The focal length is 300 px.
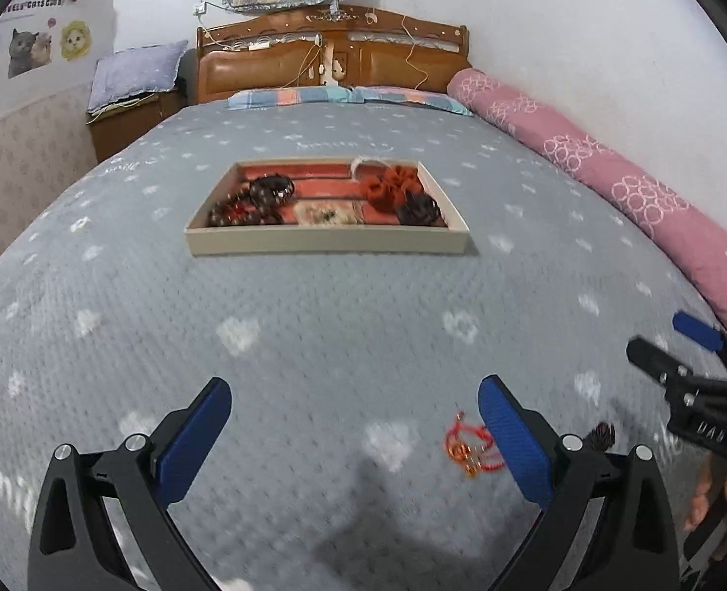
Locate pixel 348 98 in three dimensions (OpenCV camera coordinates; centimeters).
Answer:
(-6.5, -95.9, 124.7)

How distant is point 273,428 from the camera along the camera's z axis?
0.606 ft

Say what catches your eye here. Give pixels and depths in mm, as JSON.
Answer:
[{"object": "grey bedspread", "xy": [304, 326], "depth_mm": 253}, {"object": "grey quilt", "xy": [353, 287], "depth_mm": 293}, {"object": "wooden headboard", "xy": [334, 53], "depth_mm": 1386}]

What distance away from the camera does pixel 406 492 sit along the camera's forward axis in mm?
157

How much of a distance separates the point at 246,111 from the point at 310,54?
0.700m

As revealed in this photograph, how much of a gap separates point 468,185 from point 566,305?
0.322m

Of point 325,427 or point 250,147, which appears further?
point 250,147

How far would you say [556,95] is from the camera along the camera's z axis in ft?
3.082

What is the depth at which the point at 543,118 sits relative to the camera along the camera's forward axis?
3.101ft

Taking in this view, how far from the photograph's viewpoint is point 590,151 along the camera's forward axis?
722 millimetres

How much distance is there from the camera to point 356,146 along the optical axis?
2.164 ft

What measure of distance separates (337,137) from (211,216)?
50.4 cm

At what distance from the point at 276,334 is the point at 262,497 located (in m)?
0.134

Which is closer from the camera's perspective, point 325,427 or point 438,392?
point 325,427

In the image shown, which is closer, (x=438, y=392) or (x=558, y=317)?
(x=438, y=392)

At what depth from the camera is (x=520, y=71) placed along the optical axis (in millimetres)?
1107

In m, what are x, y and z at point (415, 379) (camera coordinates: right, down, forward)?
(0.040, 0.064, 0.224)

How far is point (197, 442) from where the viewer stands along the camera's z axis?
74 millimetres
